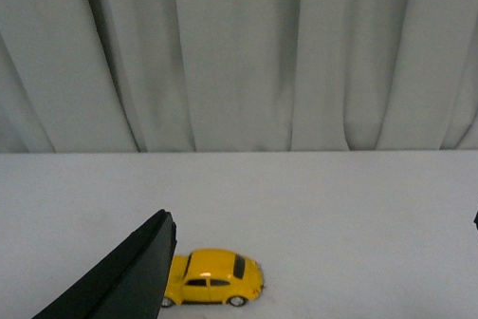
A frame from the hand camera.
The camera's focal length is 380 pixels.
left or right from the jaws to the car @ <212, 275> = left
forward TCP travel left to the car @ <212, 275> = 6.0 in
